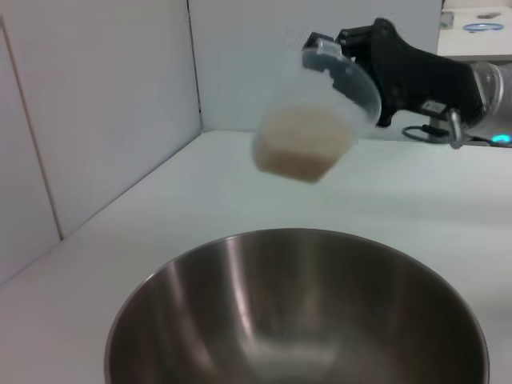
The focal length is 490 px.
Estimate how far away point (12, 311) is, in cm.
47.0
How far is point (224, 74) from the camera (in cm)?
85.8
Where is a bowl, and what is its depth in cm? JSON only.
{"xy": [273, 306], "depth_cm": 40.4}
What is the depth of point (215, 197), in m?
0.66
